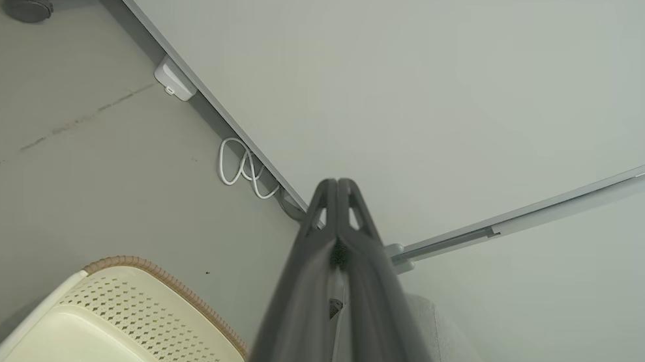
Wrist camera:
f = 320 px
Camera-to-pixel [545, 23] range in cm? Use a full sentence.
The picture puts pixel [545, 23] at a depth of 53.9 centimeters.

If I'm looking through this camera, how far away is pixel [137, 357] in cm? Use a full sentence.
In camera coordinates, pixel [137, 357] has a depth of 47.3 centimeters.

Now find how far pixel [177, 313] is from pixel [357, 43]. (in cm) Use a full sentence.
A string stretched from pixel [357, 43] to pixel [177, 313] would measure 55.7 centimeters.

Depth estimate for pixel [177, 313], please. (in cm) Use a full sentence.
Pixel [177, 313] lies at roughly 44.2 centimeters from the camera.

What's the camera depth reading for pixel [589, 105] in cm? Use a full sentence.
Looking through the camera, pixel [589, 105] is about 60.6 centimeters away.

I want to know how far pixel [608, 334] is from the camera. (in cm) Use a full sentence.
The scene depth at pixel [608, 334] is 97.3 centimeters.

